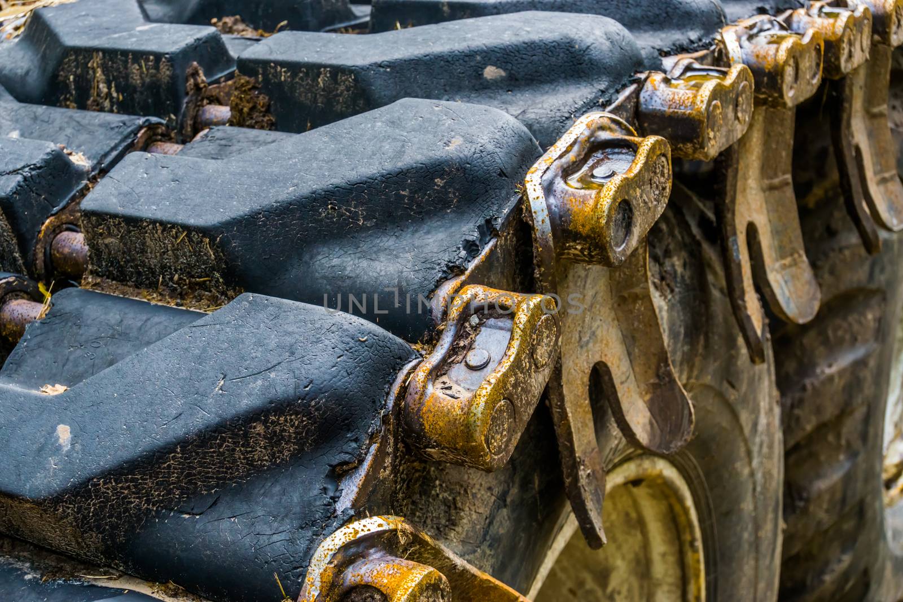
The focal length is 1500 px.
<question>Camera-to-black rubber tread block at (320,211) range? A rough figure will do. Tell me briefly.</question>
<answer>43 inches, roughly.</answer>
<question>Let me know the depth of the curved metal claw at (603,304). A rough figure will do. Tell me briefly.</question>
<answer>47 inches from the camera.</answer>
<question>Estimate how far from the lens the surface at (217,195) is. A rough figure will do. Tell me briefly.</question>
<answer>The camera is 44 inches from the surface at (217,195).</answer>
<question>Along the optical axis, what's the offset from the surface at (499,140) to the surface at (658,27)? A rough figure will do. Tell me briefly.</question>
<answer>11 inches, approximately.</answer>
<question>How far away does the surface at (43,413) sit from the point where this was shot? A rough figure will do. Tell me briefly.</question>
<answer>It's roughly 41 inches from the lens.</answer>
